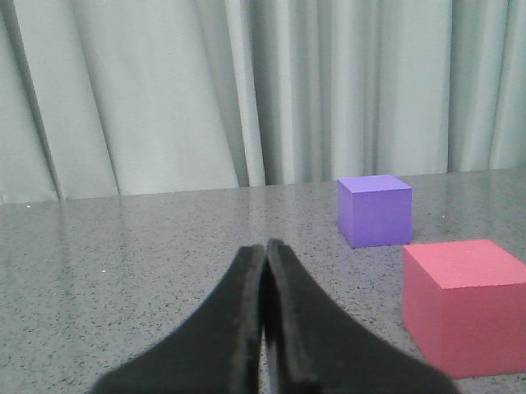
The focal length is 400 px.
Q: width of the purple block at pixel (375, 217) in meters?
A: 0.076 metres
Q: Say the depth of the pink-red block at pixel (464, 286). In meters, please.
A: 0.221 metres
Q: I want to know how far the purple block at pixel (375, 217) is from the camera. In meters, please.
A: 0.407 metres
